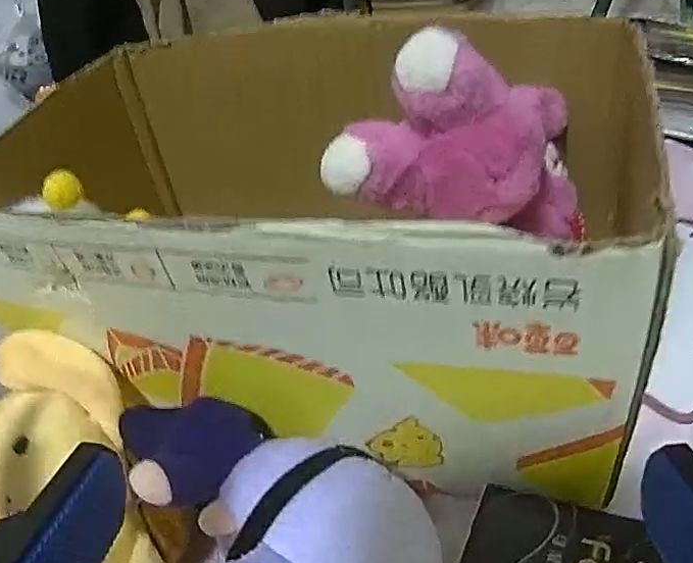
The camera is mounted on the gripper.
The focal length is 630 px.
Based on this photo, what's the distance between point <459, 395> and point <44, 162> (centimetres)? Around 20.6 centimetres, point to point.
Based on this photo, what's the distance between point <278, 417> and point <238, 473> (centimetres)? Around 3.9 centimetres, point to point.
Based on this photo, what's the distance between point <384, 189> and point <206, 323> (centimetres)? Around 6.7 centimetres, point to point.
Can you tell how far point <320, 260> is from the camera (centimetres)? I'd estimate 14.0 centimetres.
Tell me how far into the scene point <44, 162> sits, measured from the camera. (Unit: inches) Roughly 10.0 inches.
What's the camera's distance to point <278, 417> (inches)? It's about 7.7 inches away.
